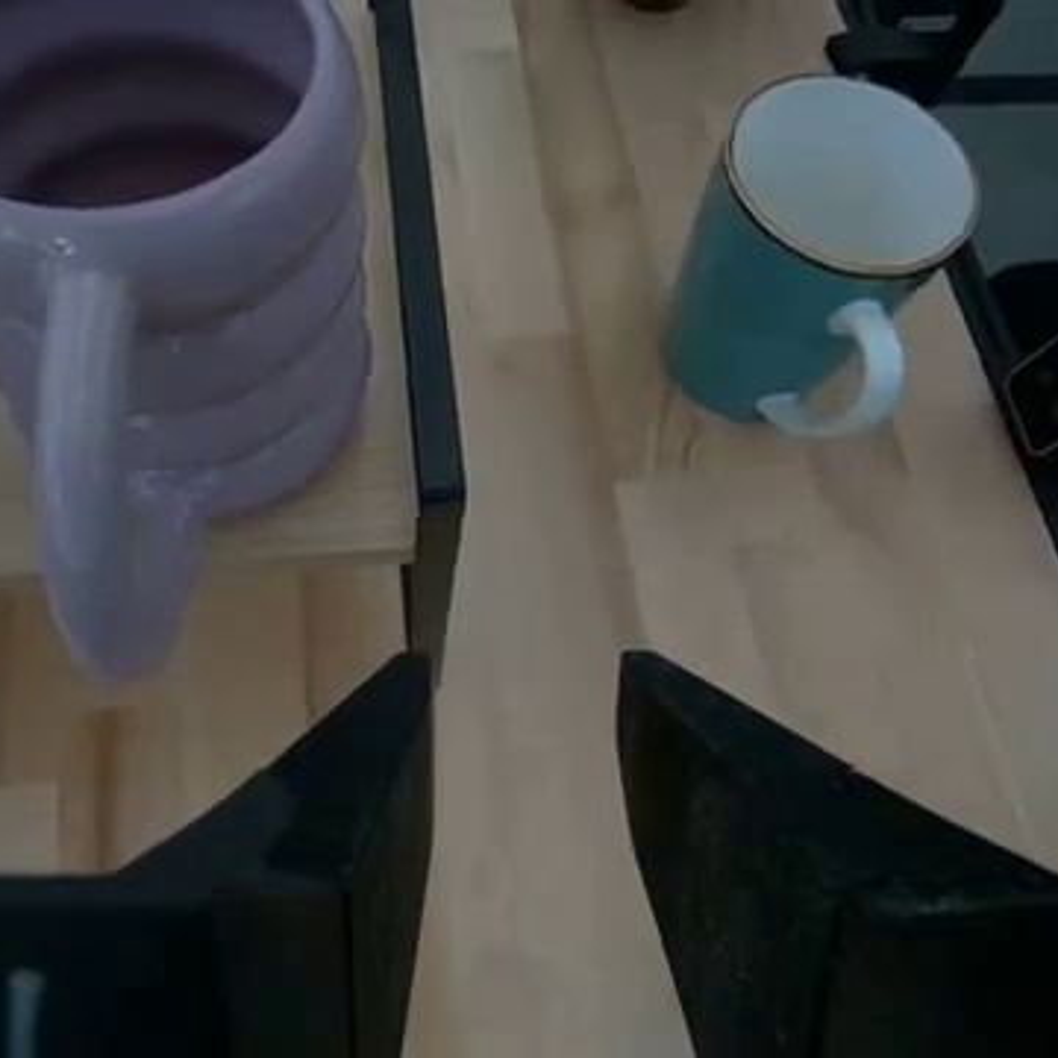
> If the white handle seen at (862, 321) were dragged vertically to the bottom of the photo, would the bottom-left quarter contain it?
No
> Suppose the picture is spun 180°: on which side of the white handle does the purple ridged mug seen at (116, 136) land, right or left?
Right
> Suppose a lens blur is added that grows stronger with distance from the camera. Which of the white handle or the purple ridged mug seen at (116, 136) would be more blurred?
The white handle
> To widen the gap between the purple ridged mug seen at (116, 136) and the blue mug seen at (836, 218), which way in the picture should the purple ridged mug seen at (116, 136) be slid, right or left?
Left
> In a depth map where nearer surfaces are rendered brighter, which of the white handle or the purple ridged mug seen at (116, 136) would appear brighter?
The purple ridged mug
